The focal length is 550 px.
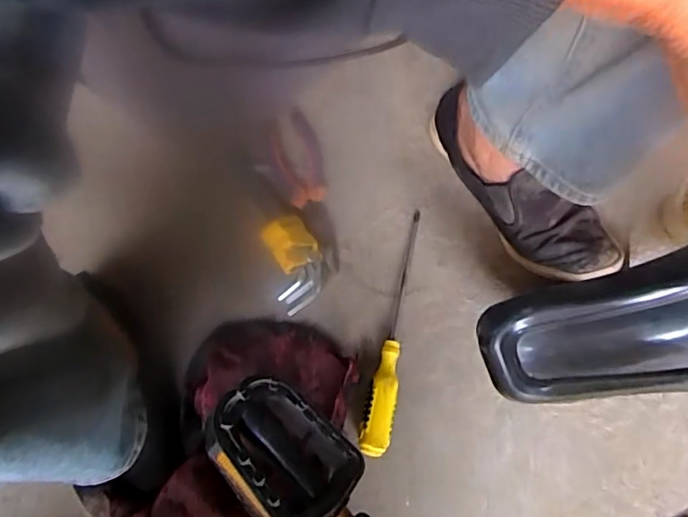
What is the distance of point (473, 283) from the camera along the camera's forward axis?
0.583 metres

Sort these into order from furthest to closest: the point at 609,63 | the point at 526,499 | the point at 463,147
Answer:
the point at 463,147 → the point at 526,499 → the point at 609,63

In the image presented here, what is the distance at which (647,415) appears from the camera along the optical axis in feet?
1.772

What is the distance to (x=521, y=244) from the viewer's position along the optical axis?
0.562 metres

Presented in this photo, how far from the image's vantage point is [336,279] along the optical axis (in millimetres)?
576

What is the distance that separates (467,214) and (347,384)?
23.0 centimetres

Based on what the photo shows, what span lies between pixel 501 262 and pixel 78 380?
425 mm

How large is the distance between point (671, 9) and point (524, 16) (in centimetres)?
3.6

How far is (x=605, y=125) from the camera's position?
1.342ft

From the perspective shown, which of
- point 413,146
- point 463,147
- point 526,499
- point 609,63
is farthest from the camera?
point 413,146

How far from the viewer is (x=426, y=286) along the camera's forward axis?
57.8 centimetres

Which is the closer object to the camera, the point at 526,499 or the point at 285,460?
the point at 285,460

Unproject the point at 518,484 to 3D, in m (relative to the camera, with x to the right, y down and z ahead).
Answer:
(0.161, 0.209, 0.516)

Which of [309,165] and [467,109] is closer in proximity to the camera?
[467,109]

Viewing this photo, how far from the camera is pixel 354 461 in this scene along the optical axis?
0.302 m

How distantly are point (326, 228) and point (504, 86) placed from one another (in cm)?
23.0

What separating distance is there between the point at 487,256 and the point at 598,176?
0.161m

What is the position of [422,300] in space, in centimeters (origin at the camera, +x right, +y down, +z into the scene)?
(8.1, 4.4, 57.1)

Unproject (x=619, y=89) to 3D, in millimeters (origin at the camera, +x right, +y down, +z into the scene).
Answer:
(186, -115, 380)

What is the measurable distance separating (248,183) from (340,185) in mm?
102

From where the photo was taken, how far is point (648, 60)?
0.349 meters

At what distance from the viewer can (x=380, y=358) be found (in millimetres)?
551

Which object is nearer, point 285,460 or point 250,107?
point 285,460
